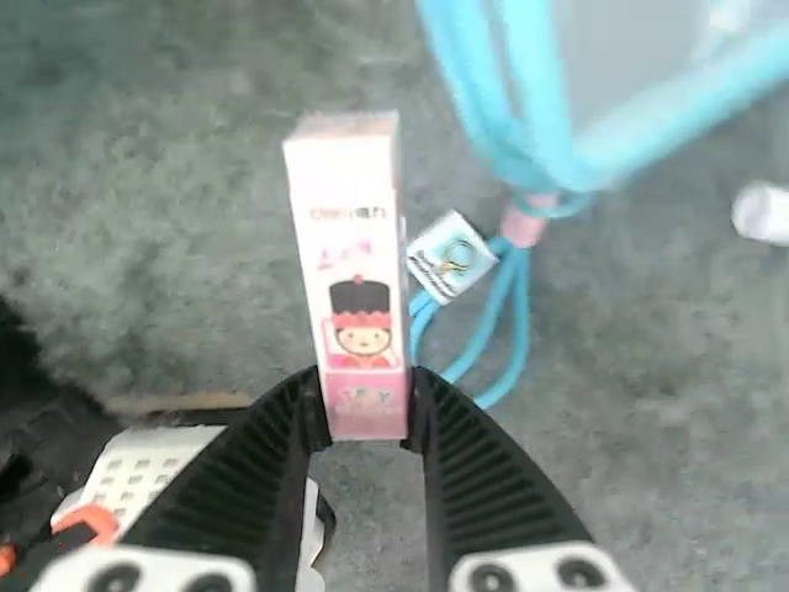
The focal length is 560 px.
farthest of the pink eraser box at (340,157) and the white tag at (450,255): The white tag.
